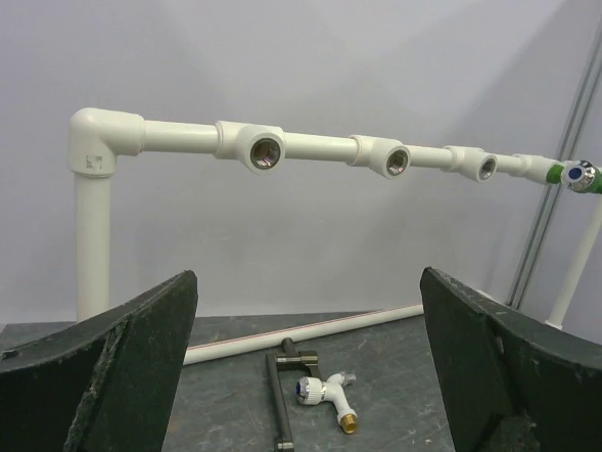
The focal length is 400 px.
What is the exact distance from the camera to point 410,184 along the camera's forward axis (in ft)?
2.818

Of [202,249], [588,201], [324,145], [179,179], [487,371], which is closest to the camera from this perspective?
[487,371]

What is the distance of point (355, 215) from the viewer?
33.11 inches

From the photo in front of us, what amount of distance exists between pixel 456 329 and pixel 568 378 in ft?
0.161

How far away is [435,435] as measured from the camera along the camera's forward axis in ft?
1.843

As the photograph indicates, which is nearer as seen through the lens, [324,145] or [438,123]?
[324,145]

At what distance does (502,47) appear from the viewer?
814 mm

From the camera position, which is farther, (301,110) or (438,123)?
(438,123)

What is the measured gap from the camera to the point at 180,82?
25.95 inches

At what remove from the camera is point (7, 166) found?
2.050 ft

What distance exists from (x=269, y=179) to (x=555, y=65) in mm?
690

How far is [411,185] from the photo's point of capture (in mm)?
861

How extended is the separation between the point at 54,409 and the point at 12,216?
0.718 meters

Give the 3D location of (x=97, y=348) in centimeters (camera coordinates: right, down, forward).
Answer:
(-4.2, 2.5, 8.2)

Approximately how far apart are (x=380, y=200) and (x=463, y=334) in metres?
0.757

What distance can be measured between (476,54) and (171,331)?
2.872 ft

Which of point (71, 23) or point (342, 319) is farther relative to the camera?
point (342, 319)

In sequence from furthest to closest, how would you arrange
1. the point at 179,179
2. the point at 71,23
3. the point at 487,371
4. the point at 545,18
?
the point at 545,18 → the point at 179,179 → the point at 71,23 → the point at 487,371

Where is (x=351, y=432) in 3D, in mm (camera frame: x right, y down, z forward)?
(69, 284, 543)

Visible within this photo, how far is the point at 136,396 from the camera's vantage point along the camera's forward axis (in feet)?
0.327

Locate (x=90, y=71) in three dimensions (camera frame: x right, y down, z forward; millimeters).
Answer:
(-320, -236, 617)

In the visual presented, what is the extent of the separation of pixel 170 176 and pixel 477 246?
0.730 m

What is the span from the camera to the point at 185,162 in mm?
705
